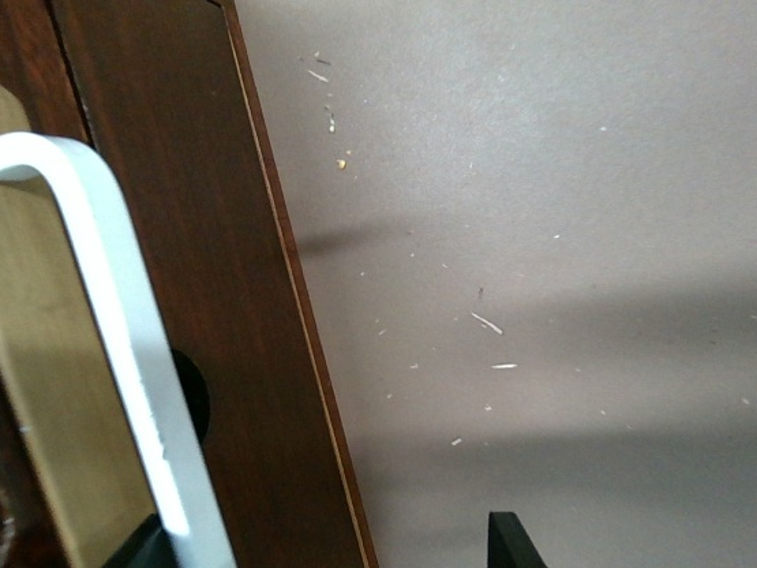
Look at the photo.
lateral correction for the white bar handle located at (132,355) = Left
